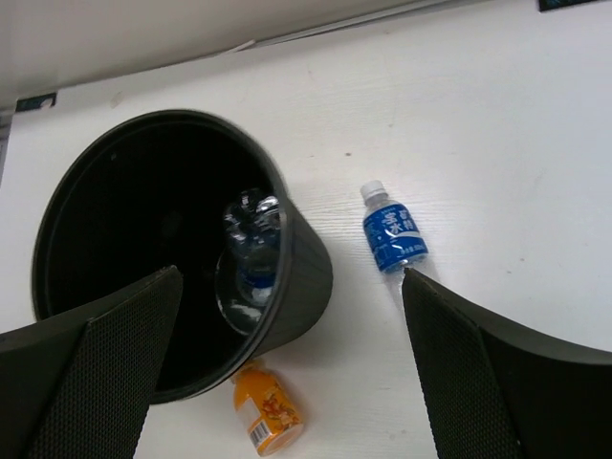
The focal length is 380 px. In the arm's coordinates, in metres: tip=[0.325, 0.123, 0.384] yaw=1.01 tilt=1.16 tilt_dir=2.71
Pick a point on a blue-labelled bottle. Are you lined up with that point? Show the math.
Blue-labelled bottle: at (396, 243)
Spot straight below the gripper: (383, 315)
Offset right in the picture ≈ 0.026 m
Offset up in the picture ≈ 0.081 m
Picture right, in the arm's axes = (cos(yaw), sin(yaw)) = (cos(1.01), sin(1.01)) = (0.532, 0.847)
Picture up, in the arm's axes = (-sin(yaw), cos(yaw)) = (-0.847, 0.532)
Move = offset right × picture right + offset up × picture up = 0.026 × (0.532, 0.847) + 0.081 × (-0.847, 0.532) = (-0.055, 0.065) m
Target = tip + move = (0.325, 0.123) + (-0.055, 0.065) = (0.270, 0.188) m
Length of the move = √((-0.055)² + 0.065²) = 0.085 m
Lined up (within 0.02 m)? 0.085 ≥ 0.02, so no
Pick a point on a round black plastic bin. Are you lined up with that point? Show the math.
Round black plastic bin: at (135, 209)
Spot straight below the gripper: (383, 315)
Offset right in the picture ≈ -0.239 m
Offset up in the picture ≈ 0.105 m
Picture right, in the arm's axes = (cos(yaw), sin(yaw)) = (cos(1.01), sin(1.01)) = (0.532, 0.847)
Picture up, in the arm's axes = (-sin(yaw), cos(yaw)) = (-0.847, 0.532)
Move = offset right × picture right + offset up × picture up = -0.239 × (0.532, 0.847) + 0.105 × (-0.847, 0.532) = (-0.216, -0.147) m
Target = tip + move = (0.325, 0.123) + (-0.216, -0.147) = (0.109, -0.024) m
Length of the move = √((-0.216)² + (-0.147)²) = 0.261 m
Lined up (within 0.02 m)? 0.261 ≥ 0.02, so no
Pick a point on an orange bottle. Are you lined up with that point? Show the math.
Orange bottle: at (271, 420)
Spot straight below the gripper: (383, 315)
Offset right in the picture ≈ -0.128 m
Offset up in the picture ≈ -0.123 m
Picture right, in the arm's axes = (cos(yaw), sin(yaw)) = (cos(1.01), sin(1.01)) = (0.532, 0.847)
Picture up, in the arm's axes = (-sin(yaw), cos(yaw)) = (-0.847, 0.532)
Move = offset right × picture right + offset up × picture up = -0.128 × (0.532, 0.847) + (-0.123) × (-0.847, 0.532) = (0.036, -0.174) m
Target = tip + move = (0.325, 0.123) + (0.036, -0.174) = (0.361, -0.051) m
Length of the move = √(0.036² + (-0.174)²) = 0.178 m
Lined up (within 0.02 m)? 0.178 ≥ 0.02, so no
